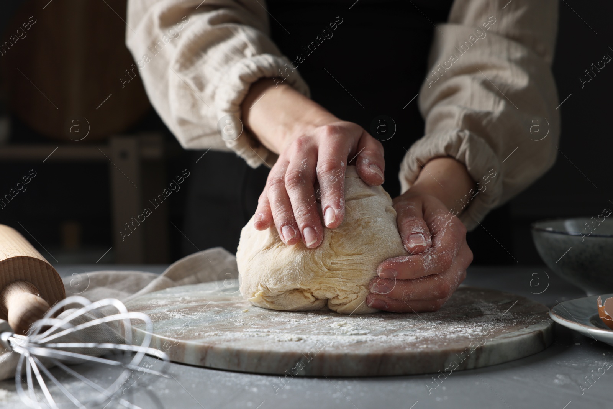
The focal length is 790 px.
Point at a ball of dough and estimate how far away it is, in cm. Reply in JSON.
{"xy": [325, 261], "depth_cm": 85.8}
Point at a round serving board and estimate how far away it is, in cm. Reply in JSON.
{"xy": [341, 335], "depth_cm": 76.2}
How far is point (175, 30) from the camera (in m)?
1.111
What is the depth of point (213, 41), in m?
1.078
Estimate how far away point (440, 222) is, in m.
0.882
